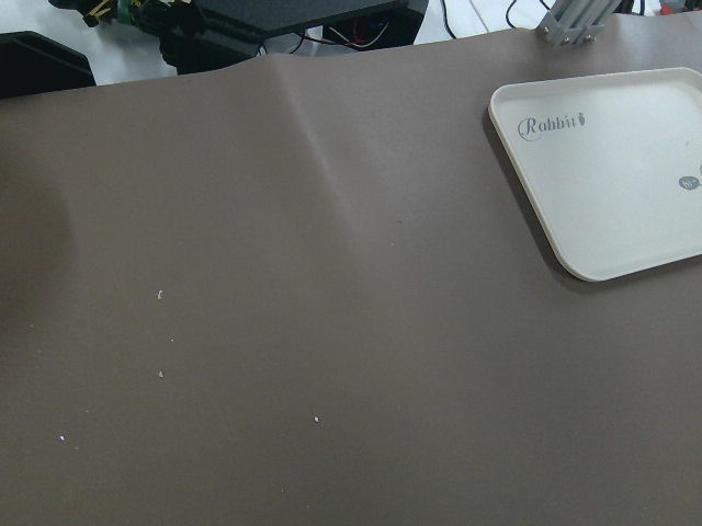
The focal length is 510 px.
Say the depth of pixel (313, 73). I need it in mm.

about 489 millimetres

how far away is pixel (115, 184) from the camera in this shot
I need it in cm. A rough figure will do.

about 40 centimetres

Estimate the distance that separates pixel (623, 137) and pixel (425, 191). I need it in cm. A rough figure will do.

about 25 centimetres

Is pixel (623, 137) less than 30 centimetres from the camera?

no

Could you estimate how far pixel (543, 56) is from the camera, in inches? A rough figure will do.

about 22 inches

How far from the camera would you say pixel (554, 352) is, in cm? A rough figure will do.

about 43 centimetres

